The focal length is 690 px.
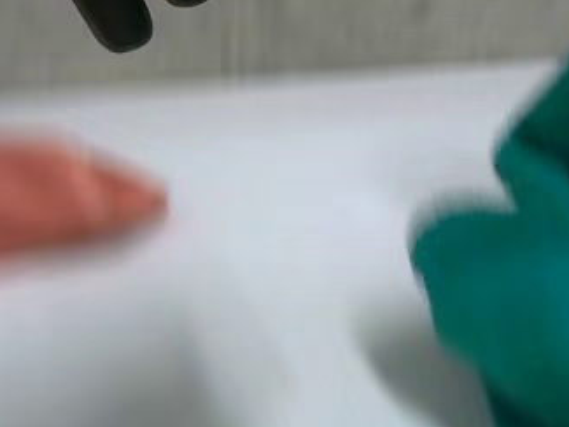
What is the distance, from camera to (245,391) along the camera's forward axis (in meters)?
0.251

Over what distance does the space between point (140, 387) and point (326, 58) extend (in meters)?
0.536

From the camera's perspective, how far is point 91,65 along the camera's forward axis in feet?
2.185

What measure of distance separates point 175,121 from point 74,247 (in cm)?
24.9

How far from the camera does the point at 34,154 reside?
0.359m

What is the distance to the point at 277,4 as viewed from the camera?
694 millimetres

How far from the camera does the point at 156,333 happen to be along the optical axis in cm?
28.8

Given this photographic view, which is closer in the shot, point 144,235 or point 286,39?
point 144,235

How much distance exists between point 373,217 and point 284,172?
92mm

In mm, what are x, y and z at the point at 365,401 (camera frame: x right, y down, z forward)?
(29, 66, 242)

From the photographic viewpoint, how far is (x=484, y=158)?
474 millimetres

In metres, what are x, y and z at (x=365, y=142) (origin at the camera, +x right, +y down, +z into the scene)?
(0.061, -0.054, 0.516)

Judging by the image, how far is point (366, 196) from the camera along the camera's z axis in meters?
0.414

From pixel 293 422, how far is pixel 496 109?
1.470ft

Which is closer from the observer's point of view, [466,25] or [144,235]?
[144,235]

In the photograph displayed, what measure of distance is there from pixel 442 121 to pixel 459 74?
0.702 feet

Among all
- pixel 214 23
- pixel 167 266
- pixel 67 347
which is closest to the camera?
pixel 67 347

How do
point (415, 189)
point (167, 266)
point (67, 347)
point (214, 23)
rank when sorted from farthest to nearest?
point (214, 23)
point (415, 189)
point (167, 266)
point (67, 347)

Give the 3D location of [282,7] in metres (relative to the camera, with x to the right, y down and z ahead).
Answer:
(-0.001, -0.208, 0.697)

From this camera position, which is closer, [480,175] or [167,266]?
[167,266]

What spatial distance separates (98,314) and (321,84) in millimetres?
460

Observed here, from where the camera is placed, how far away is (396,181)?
1.437ft

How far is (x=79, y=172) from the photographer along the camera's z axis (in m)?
0.338
